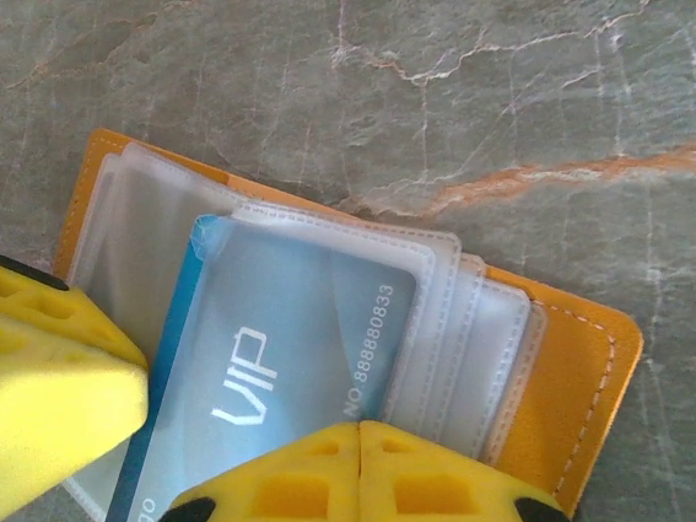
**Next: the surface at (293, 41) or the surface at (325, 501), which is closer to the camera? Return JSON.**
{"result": "surface at (325, 501)"}

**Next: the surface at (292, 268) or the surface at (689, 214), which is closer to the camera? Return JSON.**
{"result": "surface at (689, 214)"}

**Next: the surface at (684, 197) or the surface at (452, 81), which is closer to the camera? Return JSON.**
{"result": "surface at (684, 197)"}

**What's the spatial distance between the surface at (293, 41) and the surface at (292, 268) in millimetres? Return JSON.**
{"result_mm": 69}

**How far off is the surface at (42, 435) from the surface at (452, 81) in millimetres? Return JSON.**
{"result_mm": 108}

